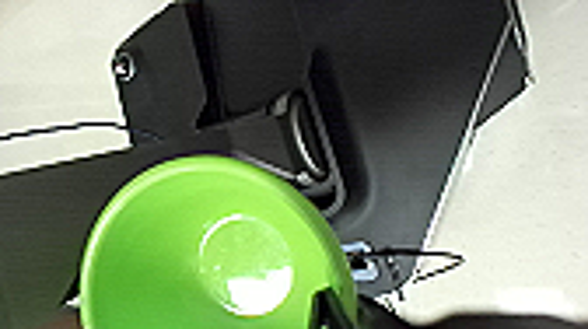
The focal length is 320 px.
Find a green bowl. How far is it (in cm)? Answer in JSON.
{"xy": [218, 253], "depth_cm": 18.0}
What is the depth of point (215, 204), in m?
0.169
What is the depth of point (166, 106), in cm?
57.4
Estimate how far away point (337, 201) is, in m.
0.391
